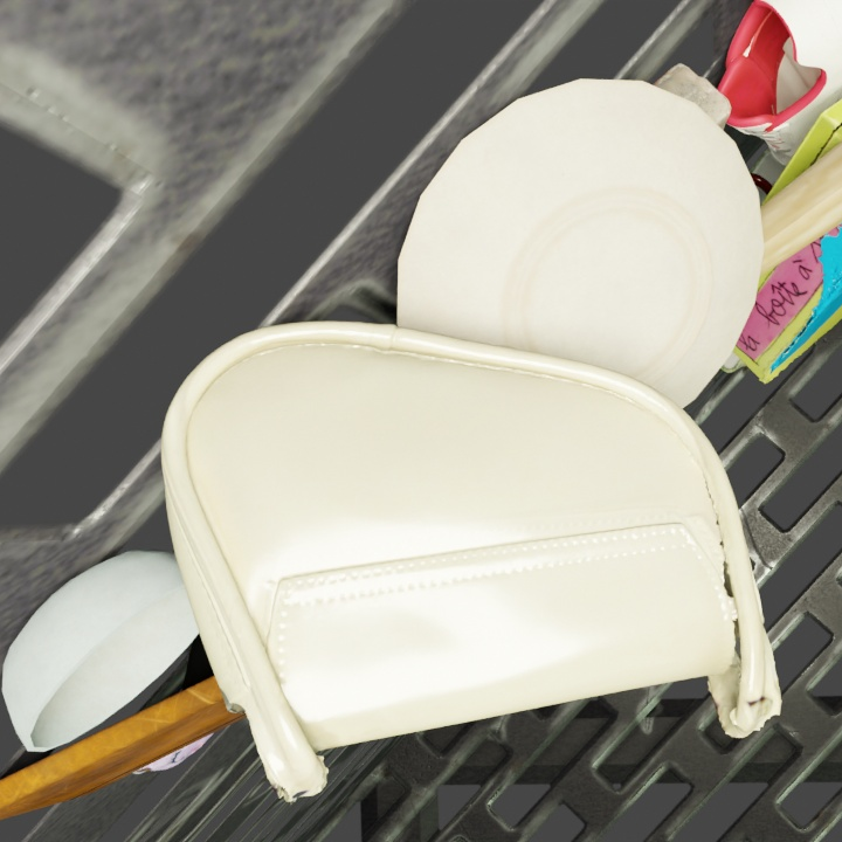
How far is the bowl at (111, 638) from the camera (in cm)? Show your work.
Opposite edges: (7, 711), (182, 580)
Real size ≈ 9.9 cm
Apparent size = √((182 - 7)² + (711 - 580)²) = 219 px
Focal length ≈ 1070 px
Distance from the camera = focal length · real size / apparent size = 1070 · 9.9 / 219 = 48.4 cm
